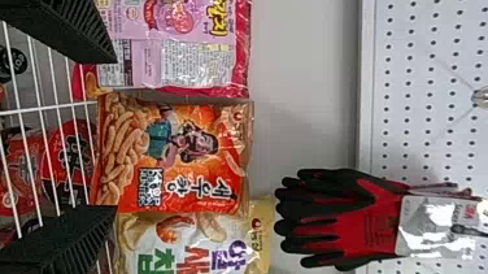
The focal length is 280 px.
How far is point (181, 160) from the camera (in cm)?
37.5
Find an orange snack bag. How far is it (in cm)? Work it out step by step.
Position in the image: (175, 148)
Edges: (98, 151), (247, 163)
Size in the image = √((247 − 98)² + (163 − 151)²) = 149 px
True size ≈ 20.2 cm
Depth = focal length × true size ÷ size in the image = 280 × 20.2 ÷ 149 = 38.0 cm
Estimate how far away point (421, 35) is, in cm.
34.8
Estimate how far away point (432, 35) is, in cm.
34.5
